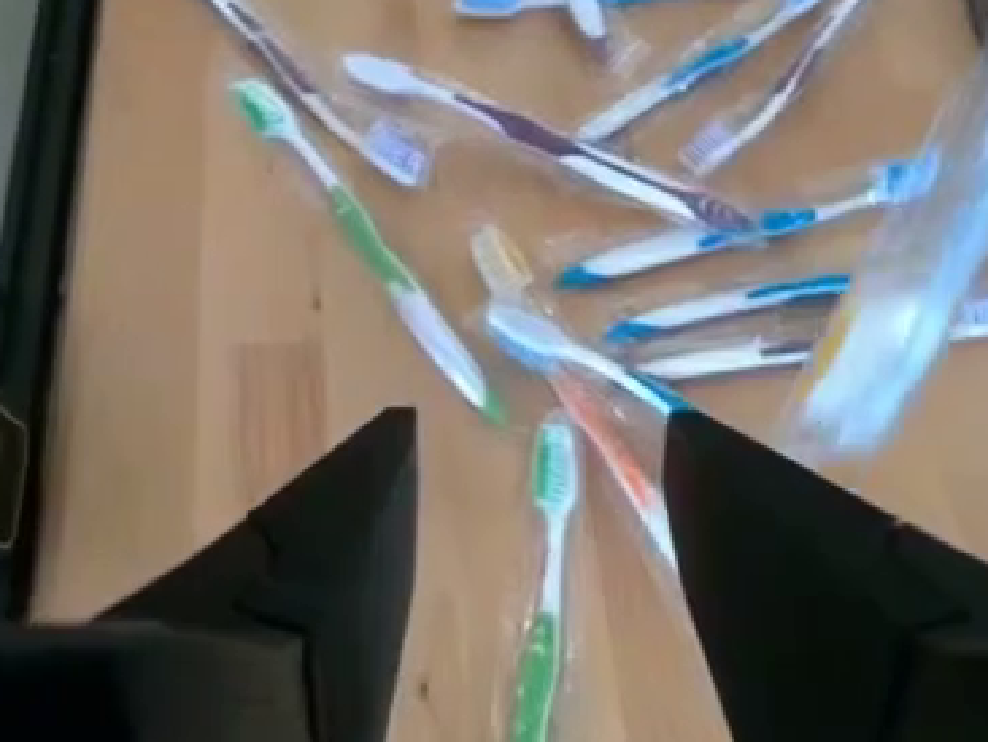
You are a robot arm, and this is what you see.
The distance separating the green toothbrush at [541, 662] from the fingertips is 20.9 cm.
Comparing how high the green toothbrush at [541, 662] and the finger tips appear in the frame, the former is lower.
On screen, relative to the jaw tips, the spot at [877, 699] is lower.
